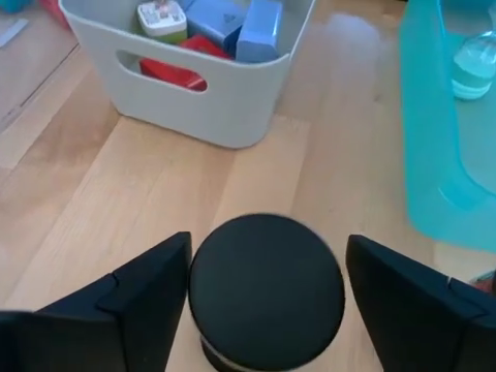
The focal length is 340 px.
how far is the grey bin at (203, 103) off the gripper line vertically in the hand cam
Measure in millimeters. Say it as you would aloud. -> thirty-five millimetres up
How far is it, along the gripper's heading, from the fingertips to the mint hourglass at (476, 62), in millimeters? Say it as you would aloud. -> one hundred ninety millimetres
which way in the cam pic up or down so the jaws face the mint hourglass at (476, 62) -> up
